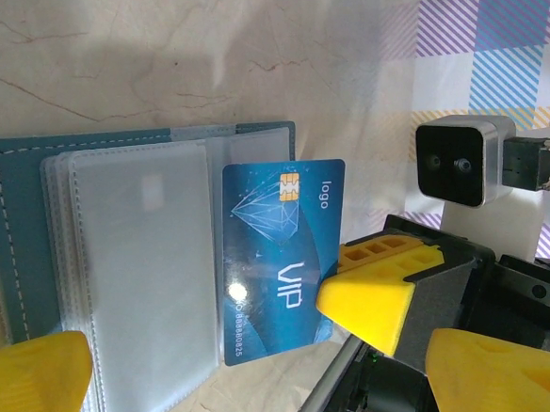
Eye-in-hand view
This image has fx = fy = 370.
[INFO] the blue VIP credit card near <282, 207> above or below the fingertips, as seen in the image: above
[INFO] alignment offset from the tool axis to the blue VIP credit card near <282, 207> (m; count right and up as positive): (0.01, 0.01)
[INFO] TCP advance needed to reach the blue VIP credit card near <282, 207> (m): 0.06
